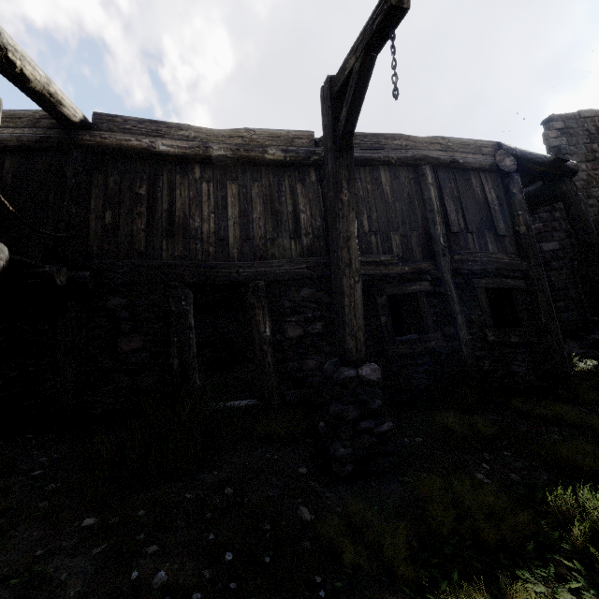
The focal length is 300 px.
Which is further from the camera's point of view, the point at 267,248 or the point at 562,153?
the point at 562,153

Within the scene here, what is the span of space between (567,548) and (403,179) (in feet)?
21.2

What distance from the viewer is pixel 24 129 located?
5.27 metres

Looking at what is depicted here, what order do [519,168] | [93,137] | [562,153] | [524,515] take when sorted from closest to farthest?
[524,515], [93,137], [519,168], [562,153]

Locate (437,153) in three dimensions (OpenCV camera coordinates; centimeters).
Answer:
(325, -345, 705)

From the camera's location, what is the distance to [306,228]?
20.2 ft

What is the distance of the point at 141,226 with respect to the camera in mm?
5457

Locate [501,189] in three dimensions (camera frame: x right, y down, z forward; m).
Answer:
(4.92, -2.68, 7.30)

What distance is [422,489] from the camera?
3.02m

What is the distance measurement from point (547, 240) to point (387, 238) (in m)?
10.3

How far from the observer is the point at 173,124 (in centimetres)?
597

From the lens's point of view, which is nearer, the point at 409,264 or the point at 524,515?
the point at 524,515

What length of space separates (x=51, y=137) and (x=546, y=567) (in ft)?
28.0

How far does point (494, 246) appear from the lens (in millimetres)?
7004

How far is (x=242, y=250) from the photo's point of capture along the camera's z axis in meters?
5.82

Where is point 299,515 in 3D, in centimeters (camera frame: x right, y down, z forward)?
(0, 205, 284)

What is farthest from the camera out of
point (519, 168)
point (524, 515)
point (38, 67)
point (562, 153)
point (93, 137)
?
point (562, 153)

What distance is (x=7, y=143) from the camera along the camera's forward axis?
5156mm

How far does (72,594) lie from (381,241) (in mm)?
6417

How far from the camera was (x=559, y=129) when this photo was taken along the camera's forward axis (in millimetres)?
13258

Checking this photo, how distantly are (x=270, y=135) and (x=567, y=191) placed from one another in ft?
25.9

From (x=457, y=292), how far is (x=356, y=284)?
3901mm

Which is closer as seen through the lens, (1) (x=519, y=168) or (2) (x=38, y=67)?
(2) (x=38, y=67)
